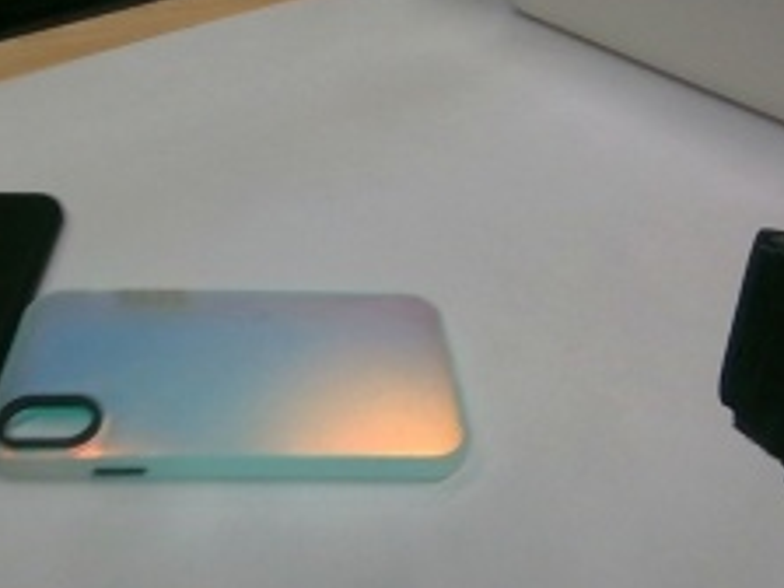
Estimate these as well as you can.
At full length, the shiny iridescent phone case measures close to 142 mm.
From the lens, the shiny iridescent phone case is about 242 mm away.
